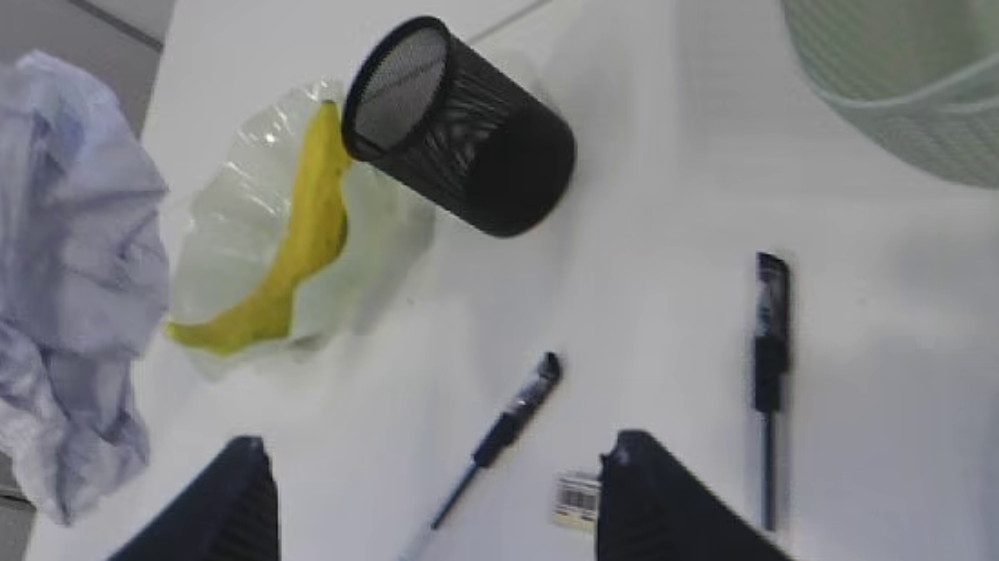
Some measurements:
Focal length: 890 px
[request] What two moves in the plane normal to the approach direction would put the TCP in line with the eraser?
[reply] right by 7.1 centimetres; down by 18.9 centimetres
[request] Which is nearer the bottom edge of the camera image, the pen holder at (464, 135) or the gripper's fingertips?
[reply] the gripper's fingertips
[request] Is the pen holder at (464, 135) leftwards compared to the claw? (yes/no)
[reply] no
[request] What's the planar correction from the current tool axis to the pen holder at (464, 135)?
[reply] right by 2.3 centimetres; down by 4.9 centimetres
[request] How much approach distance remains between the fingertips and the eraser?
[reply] 22.5 centimetres
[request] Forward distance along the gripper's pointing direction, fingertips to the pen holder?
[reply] 33.4 centimetres
